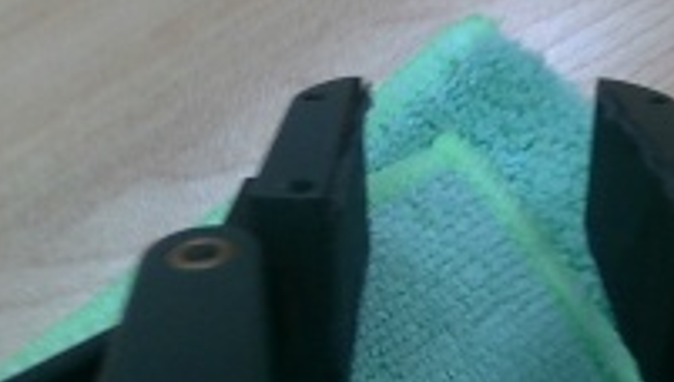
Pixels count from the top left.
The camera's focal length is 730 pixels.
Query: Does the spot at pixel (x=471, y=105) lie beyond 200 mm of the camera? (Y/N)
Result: N
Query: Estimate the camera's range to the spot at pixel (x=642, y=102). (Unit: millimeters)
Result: 91 mm
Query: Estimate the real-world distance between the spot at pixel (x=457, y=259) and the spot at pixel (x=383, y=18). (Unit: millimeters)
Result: 54 mm
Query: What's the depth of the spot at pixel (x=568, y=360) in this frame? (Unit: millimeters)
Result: 106 mm
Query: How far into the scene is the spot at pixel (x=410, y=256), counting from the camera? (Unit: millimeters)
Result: 113 mm
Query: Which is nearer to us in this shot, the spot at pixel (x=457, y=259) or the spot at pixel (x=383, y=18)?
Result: the spot at pixel (x=457, y=259)
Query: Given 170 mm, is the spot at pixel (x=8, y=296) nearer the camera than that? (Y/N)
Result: Y
